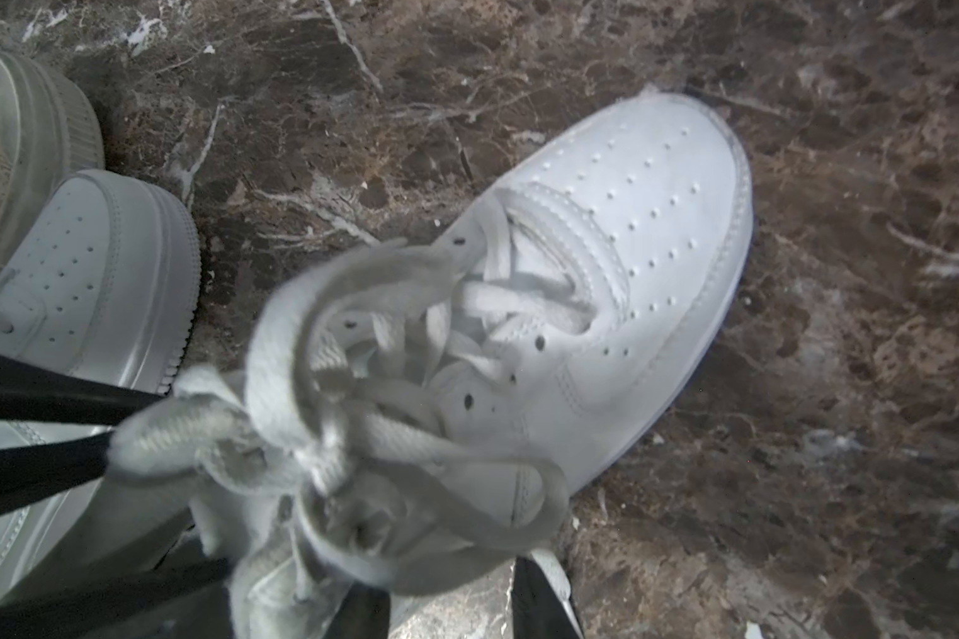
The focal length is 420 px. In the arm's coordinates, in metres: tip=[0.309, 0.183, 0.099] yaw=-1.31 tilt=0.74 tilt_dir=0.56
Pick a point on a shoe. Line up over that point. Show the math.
Shoe: at (85, 308)
Where the gripper would land: (498, 522)
Offset right in the image ≈ -0.175 m
Offset up in the image ≈ 0.083 m
Image right, in the arm's axes = (cos(yaw), sin(yaw)) = (cos(-1.31), sin(-1.31)) = (0.258, -0.966)
Image up, in the arm's axes = (-sin(yaw), cos(yaw)) = (0.966, 0.258)
Move = offset right * image right + offset up * image up = -0.175 * (0.258, -0.966) + 0.083 * (0.966, 0.258) = (0.035, 0.190) m
New position = tip + move = (0.309, 0.183) + (0.035, 0.190) = (0.344, 0.373) m
Length of the move = sqrt(0.035^2 + 0.190^2) = 0.193 m
Lined up already (within 0.02 m)? 0.193 >= 0.02, so no
